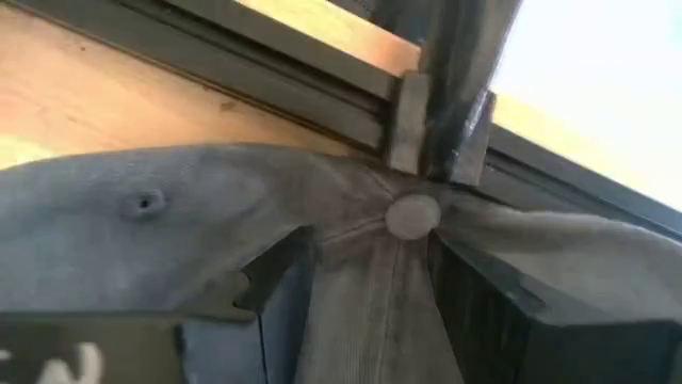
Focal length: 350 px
Measured point to point, the surface at 440,241 and the top button @ 411,214 are 1 inch apart.
The distance between the lens and the surface at 399,202 is 5 inches.
Going straight from the surface at 22,253 to the surface at 457,248 covers 5 inches.
The depth of the top button @ 411,214 is 5 inches.
